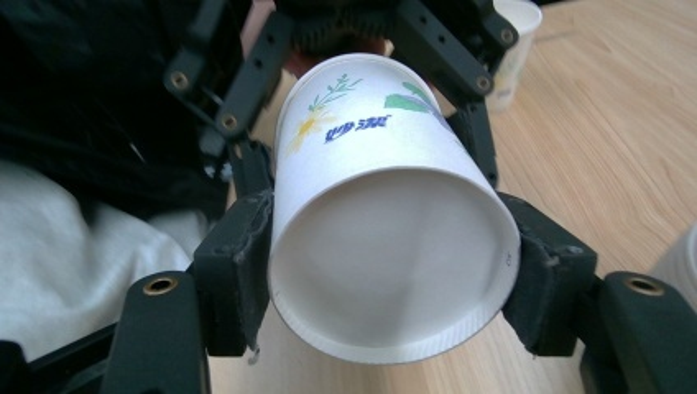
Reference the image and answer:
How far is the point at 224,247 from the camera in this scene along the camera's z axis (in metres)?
0.069

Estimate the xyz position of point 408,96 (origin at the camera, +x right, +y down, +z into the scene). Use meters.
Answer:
(0.015, -0.025, 0.090)

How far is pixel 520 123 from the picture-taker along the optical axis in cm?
32.3

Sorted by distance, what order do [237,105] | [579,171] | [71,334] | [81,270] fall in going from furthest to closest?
[579,171] > [81,270] > [71,334] > [237,105]

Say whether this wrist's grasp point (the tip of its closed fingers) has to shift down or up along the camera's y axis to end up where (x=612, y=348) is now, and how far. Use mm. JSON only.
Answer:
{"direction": "down", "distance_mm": 20}

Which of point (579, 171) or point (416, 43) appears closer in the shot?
point (416, 43)

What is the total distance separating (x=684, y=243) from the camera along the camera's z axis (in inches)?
5.29

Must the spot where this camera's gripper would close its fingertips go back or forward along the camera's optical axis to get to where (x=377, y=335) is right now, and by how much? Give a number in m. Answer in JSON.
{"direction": "back", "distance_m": 0.031}

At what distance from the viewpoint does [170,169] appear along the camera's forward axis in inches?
12.88

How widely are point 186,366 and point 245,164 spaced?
9.0cm

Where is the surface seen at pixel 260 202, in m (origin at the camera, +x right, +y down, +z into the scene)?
(-0.022, 0.001, 0.088)

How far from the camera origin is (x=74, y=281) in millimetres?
227

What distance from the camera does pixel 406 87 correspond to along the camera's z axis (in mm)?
95

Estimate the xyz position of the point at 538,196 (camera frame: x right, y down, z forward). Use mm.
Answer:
(144, 0, 269)

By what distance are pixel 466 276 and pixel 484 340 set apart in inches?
6.25

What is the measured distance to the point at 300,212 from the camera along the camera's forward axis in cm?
6.9

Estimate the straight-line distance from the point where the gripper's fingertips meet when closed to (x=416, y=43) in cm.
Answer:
7.3

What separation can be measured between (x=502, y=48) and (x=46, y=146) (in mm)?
299

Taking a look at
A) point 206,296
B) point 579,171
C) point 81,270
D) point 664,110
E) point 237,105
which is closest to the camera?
point 206,296

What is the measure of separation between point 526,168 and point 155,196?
0.320 meters

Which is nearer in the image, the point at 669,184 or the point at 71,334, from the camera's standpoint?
the point at 71,334

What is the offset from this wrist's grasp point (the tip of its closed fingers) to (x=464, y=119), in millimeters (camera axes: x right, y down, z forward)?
(38, -38, 30)

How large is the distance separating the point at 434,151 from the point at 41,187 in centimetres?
29.6

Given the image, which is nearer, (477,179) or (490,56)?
(477,179)

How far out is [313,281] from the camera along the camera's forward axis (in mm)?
76

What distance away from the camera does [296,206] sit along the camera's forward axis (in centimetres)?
6.9

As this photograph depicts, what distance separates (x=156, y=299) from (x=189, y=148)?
0.322 metres
